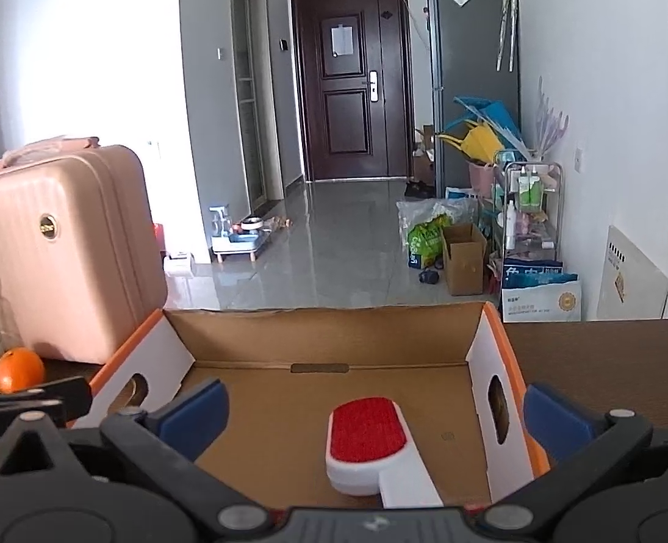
Please report the distance between the lens and the brush at (369, 443). -> 0.9 ft
If I'm looking through this camera, how far away is the box at (490, 343)? -> 1.2 ft
The box at (490, 343) and the brush at (369, 443): distance? -> 0.5 ft
How far away does the spot at (71, 14) sit from the point where this was shot? -> 7.6 ft
depth check: the spot at (258, 22) vs the spot at (416, 121), which is farther -> The spot at (416, 121)
What distance separates the spot at (514, 13) from the camera? -> 7.5 ft
Is the spot at (229, 281) at a shallower depth than the spot at (610, 337)? -> No
